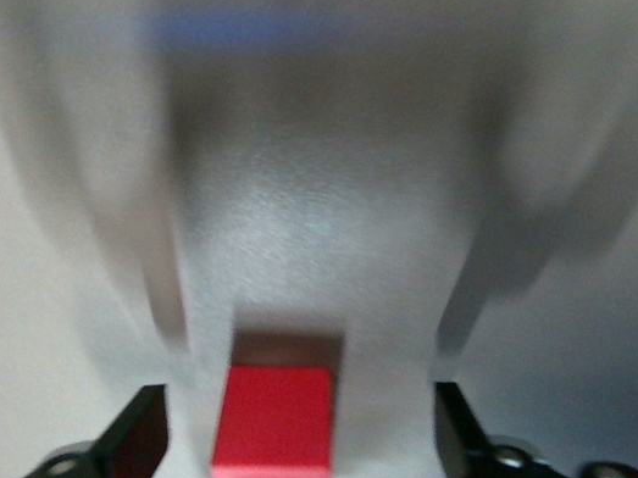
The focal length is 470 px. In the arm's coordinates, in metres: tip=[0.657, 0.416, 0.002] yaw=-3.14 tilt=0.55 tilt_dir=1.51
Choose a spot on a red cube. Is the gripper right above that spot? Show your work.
Red cube: pixel (272, 434)
Spot straight below the gripper: (301, 393)
Error right in the picture ≈ -0.007 m
Error up in the picture ≈ 0.007 m, after correcting for the viewing angle (in raw pixels, the point is below the landing spot)
Picture right, in the arm's axes = (cos(yaw), sin(yaw)) = (cos(-3.14), sin(-3.14)) = (-1.000, -0.002)
Picture up, in the arm's axes = (-sin(yaw), cos(yaw)) = (0.002, -1.000)
Move = error right × picture right + error up × picture up = -0.007 × (-1.000, -0.002) + 0.007 × (0.002, -1.000) = (0.007, -0.007) m
Goal = tip + move = (0.657, 0.416) + (0.007, -0.007) = (0.664, 0.409) m
Distance to move = √(0.007² + (-0.007)²) = 0.010 m
Lined up (within 0.02 m)? 0.010 < 0.02, so yes
